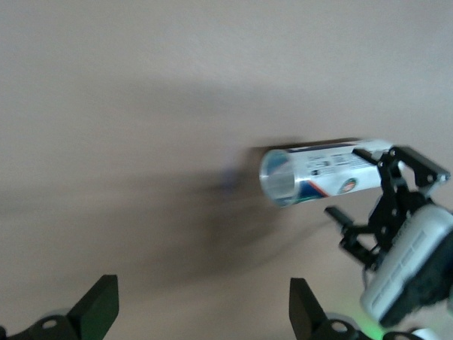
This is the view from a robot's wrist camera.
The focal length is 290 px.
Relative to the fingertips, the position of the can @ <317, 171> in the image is higher.
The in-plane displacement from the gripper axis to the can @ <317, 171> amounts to 4.9 inches right and 2.4 inches up.
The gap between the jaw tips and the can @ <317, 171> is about 9.4 inches.
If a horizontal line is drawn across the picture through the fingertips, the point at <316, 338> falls below it.
